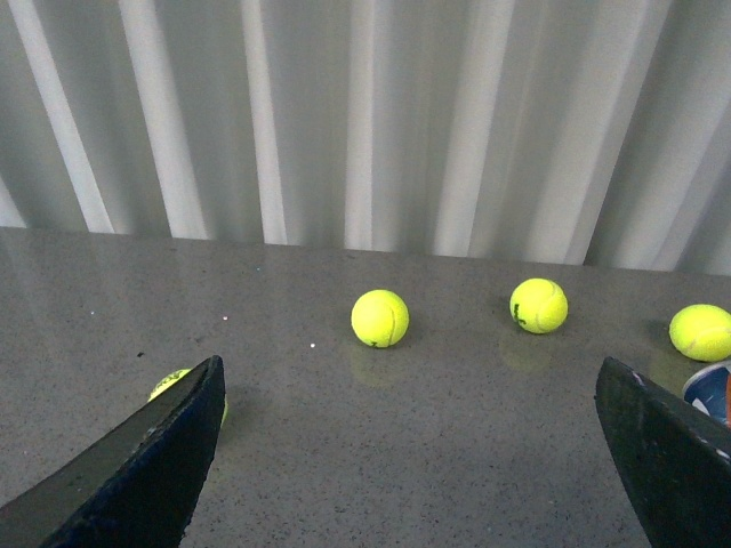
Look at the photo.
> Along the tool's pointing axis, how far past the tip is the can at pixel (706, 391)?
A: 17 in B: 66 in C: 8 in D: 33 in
C
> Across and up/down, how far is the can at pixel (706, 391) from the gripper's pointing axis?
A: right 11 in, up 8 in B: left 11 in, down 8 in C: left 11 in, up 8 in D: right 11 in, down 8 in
D
